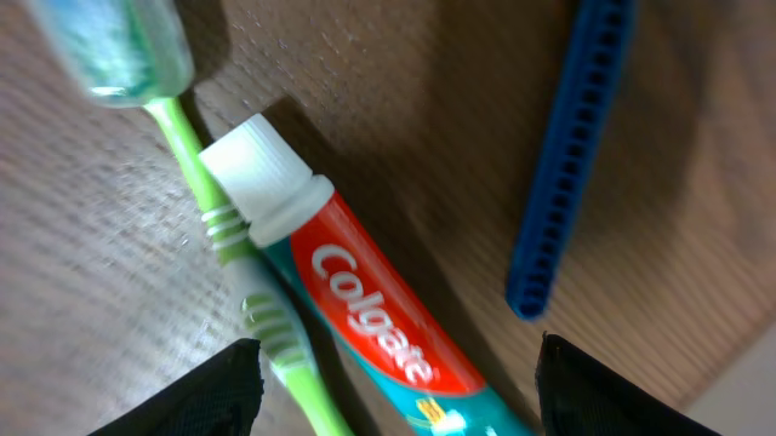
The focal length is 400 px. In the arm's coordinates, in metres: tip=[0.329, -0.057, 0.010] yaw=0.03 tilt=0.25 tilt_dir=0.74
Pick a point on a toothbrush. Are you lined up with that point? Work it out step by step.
Toothbrush: at (117, 40)
Where the gripper would land: (384, 349)
Error right in the picture ≈ -0.050 m
Error up in the picture ≈ 0.070 m
Picture right, in the arm's axes = (cos(yaw), sin(yaw)) = (cos(0.03), sin(0.03)) = (1.000, 0.030)
Picture up, in the arm's axes = (-sin(yaw), cos(yaw)) = (-0.030, 1.000)
Move = error right * picture right + error up * picture up = -0.050 * (1.000, 0.030) + 0.070 * (-0.030, 1.000) = (-0.052, 0.069) m
Goal = tip + move = (0.329, -0.057) + (-0.052, 0.069) = (0.277, 0.012) m
Length of the move = sqrt((-0.052)^2 + 0.069^2) = 0.086 m
Lined up (within 0.02 m)? 0.086 >= 0.02, so no
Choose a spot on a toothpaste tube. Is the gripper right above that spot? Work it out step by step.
Toothpaste tube: at (308, 234)
Where the gripper would land: (384, 349)
Error right in the picture ≈ -0.017 m
Error up in the picture ≈ 0.032 m
Picture right, in the arm's axes = (cos(yaw), sin(yaw)) = (cos(0.03), sin(0.03)) = (1.000, 0.030)
Picture up, in the arm's axes = (-sin(yaw), cos(yaw)) = (-0.030, 1.000)
Move = error right * picture right + error up * picture up = -0.017 * (1.000, 0.030) + 0.032 * (-0.030, 1.000) = (-0.018, 0.031) m
Goal = tip + move = (0.329, -0.057) + (-0.018, 0.031) = (0.311, -0.026) m
Length of the move = sqrt((-0.018)^2 + 0.031^2) = 0.036 m
Lined up (within 0.02 m)? 0.036 >= 0.02, so no
